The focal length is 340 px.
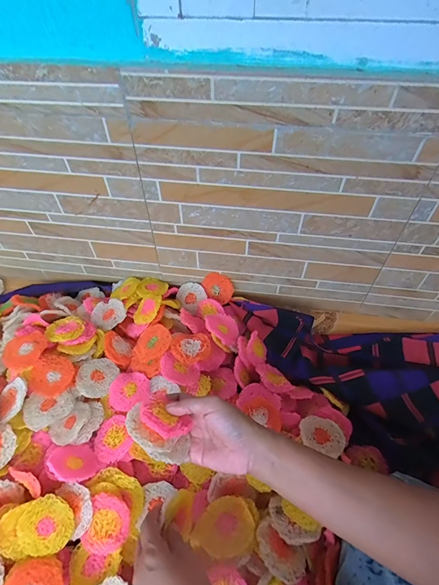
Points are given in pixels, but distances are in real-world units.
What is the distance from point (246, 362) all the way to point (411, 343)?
309 millimetres

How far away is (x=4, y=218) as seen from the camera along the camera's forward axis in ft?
1.994

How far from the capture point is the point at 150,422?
1.275 feet

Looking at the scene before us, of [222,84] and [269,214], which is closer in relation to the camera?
[222,84]

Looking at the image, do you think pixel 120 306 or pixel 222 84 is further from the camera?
pixel 120 306

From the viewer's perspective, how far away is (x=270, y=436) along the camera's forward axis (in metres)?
0.386

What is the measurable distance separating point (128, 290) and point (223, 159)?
0.312 meters

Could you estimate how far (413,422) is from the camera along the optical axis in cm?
54.3

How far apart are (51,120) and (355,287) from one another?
1.790 ft

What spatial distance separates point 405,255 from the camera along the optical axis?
0.538 metres

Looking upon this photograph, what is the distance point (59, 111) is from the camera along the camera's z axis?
0.435 metres

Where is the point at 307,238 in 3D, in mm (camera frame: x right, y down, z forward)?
(141, -86, 544)

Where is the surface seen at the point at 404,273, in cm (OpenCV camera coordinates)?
(30.8, -3.1, 57.0)

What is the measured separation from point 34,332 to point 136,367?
17.6 centimetres

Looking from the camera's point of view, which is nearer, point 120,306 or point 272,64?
point 272,64

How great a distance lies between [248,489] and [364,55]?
0.536 metres

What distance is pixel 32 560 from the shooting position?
410 millimetres

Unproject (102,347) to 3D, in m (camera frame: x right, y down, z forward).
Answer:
(-0.194, 0.091, 0.568)

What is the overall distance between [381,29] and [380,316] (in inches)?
18.91

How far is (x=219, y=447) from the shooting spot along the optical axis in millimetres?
405

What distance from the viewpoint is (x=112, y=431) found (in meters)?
0.498

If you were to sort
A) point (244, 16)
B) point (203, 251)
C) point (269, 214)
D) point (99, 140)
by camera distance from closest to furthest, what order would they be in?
point (244, 16) → point (99, 140) → point (269, 214) → point (203, 251)

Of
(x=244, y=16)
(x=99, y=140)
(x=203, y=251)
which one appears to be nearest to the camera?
(x=244, y=16)
